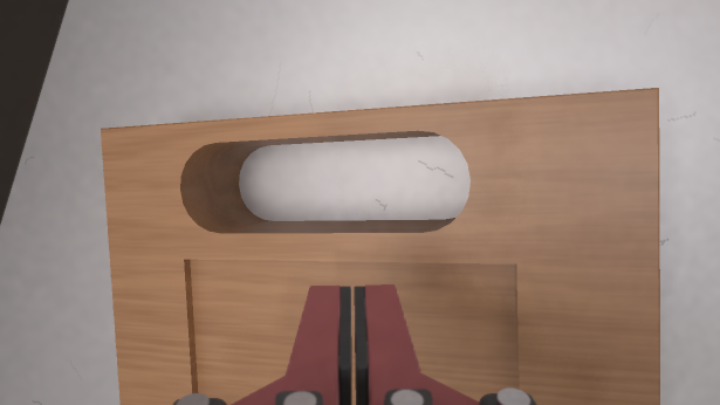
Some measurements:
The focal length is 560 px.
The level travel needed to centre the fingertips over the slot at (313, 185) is 37 millimeters.
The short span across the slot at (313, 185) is 29 millimeters.
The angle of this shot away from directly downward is 18°.
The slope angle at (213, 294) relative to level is 0°.
